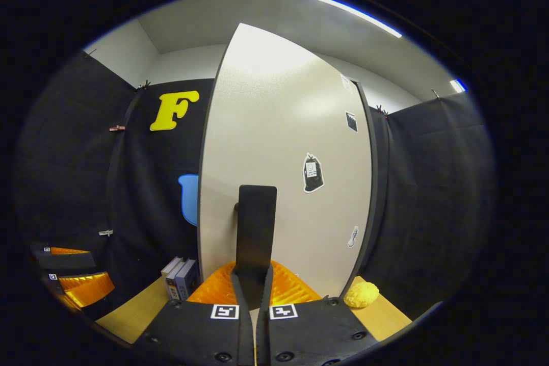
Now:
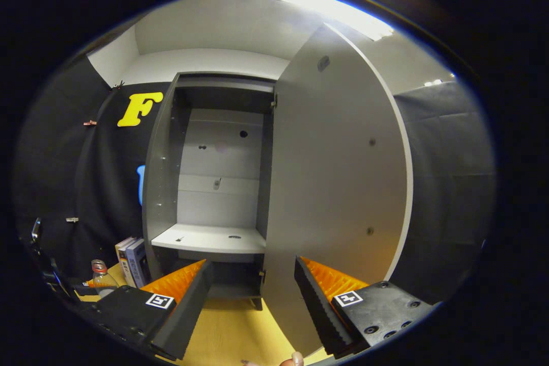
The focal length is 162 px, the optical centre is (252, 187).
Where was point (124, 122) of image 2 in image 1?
[157, 126]
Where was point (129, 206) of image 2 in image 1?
[171, 218]
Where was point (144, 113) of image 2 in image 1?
[179, 115]
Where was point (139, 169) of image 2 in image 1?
[182, 178]
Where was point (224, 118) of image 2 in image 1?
hidden
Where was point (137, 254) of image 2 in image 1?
[188, 279]
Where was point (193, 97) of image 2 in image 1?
hidden
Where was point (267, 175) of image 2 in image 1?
hidden
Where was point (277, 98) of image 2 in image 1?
hidden
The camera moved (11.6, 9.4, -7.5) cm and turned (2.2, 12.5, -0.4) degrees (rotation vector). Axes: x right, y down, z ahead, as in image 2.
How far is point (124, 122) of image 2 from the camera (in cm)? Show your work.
In image 1: (157, 126)
Lens distortion: too large to triangulate
Depth by eye ≈ 73.8 cm
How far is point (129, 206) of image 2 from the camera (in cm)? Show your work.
In image 1: (171, 218)
Lens distortion: too large to triangulate
Depth by eye ≈ 74.7 cm
